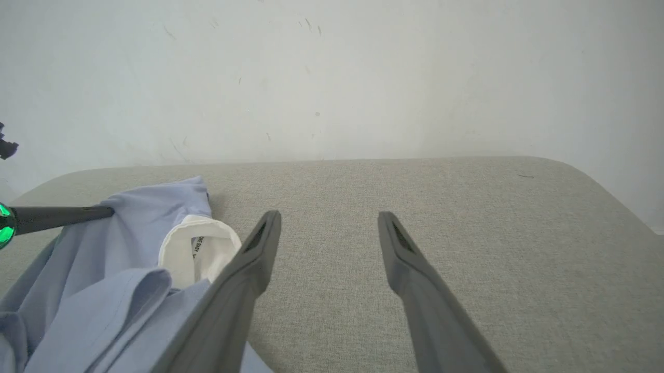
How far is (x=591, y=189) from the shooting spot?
326mm

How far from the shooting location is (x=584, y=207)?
296mm

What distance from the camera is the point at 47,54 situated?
54.6 centimetres

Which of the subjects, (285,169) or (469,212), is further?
(285,169)

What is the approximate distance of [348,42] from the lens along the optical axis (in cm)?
44.8

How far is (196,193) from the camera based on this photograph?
32.2 centimetres

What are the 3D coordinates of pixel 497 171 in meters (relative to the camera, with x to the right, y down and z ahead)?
(0.246, -0.021, 0.373)

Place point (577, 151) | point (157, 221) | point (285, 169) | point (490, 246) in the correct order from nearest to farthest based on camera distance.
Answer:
1. point (490, 246)
2. point (157, 221)
3. point (285, 169)
4. point (577, 151)

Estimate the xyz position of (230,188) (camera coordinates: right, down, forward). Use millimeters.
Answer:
(-152, 4, 390)

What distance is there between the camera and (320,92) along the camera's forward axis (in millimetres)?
511

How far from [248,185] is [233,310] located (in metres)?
0.344

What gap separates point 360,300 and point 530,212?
0.231 meters

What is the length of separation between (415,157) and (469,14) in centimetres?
27.0

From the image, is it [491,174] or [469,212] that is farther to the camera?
[491,174]

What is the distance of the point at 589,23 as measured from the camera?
377 millimetres

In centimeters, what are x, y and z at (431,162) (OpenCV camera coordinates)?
(16.3, -3.8, 41.5)

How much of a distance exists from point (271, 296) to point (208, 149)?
52.0 centimetres

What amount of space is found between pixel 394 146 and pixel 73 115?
81.9 cm

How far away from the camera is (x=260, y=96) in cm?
53.4

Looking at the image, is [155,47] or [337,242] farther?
[155,47]

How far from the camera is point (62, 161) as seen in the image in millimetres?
757

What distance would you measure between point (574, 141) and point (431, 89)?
1.015ft

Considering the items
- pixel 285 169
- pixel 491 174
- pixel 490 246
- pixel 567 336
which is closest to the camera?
pixel 567 336
